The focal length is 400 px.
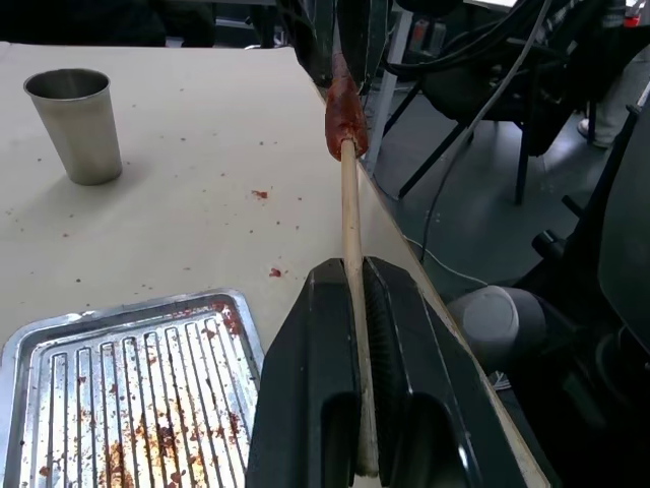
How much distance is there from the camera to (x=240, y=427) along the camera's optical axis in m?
0.210

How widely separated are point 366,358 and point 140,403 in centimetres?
18.5

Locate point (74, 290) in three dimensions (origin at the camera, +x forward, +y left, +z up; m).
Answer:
(0.267, 0.164, -0.029)

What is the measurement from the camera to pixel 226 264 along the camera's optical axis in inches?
11.60

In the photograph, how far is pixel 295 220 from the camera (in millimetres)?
339

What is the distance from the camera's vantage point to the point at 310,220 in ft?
1.115

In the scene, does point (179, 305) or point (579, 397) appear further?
point (579, 397)

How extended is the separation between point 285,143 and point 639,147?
30.2 centimetres

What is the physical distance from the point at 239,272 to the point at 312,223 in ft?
0.262

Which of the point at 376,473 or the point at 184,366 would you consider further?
the point at 184,366

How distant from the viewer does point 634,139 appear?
29.0 cm

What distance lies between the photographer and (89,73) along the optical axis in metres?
0.337

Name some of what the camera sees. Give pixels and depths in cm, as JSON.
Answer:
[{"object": "wooden skewer", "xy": [352, 244], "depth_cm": 9.9}, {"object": "cup", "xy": [73, 123], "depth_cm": 31.5}]

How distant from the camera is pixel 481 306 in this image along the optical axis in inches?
17.41

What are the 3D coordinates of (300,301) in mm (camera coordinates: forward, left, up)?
(78, 4, -11)

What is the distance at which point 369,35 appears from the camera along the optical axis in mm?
120

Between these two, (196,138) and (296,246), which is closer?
(296,246)
